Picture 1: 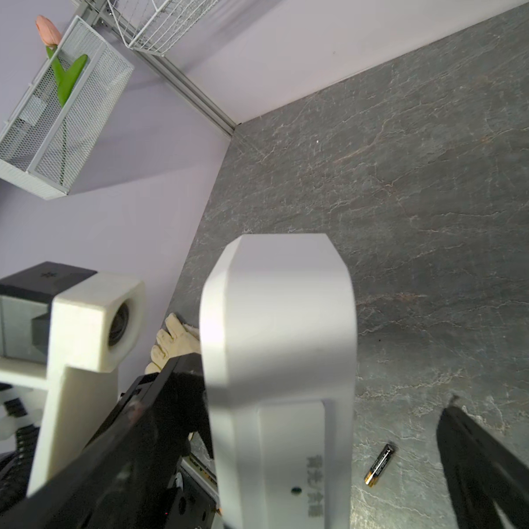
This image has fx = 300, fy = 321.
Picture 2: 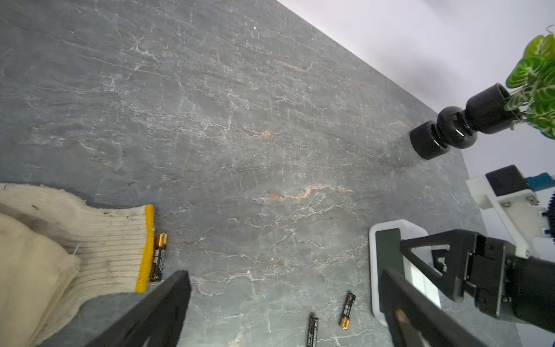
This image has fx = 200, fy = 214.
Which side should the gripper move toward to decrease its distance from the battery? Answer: left
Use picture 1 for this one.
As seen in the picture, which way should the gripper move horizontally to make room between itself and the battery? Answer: left
